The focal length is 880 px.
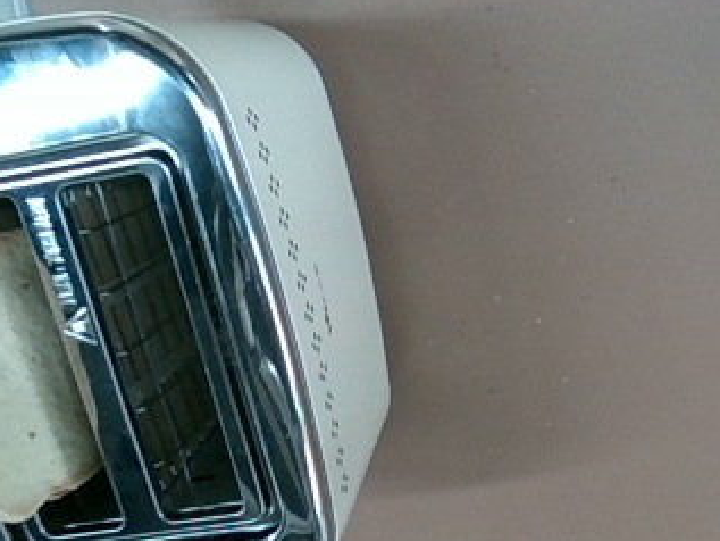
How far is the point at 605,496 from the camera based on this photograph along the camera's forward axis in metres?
0.527

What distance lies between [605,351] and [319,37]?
0.237m

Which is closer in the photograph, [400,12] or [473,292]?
[400,12]

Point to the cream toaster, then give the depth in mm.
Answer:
[289,285], 348 mm

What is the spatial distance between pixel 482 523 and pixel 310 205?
0.853 ft

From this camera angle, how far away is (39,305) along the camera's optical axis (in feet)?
1.195

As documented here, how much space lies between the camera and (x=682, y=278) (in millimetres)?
484

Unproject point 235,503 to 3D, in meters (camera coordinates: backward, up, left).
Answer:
(-0.361, -0.095, 0.050)

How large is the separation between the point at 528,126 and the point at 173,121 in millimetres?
224

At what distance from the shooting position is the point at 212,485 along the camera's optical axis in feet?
1.242

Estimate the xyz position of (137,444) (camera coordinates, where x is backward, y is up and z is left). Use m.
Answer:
(-0.359, -0.070, 0.087)

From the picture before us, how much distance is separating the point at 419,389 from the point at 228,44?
0.801 feet

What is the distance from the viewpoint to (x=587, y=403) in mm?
513

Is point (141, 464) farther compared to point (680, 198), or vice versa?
point (680, 198)

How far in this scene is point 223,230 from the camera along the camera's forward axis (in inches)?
12.93

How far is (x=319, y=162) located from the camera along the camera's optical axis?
0.429 meters

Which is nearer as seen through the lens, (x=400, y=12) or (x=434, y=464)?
(x=400, y=12)

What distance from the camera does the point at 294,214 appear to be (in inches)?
14.66
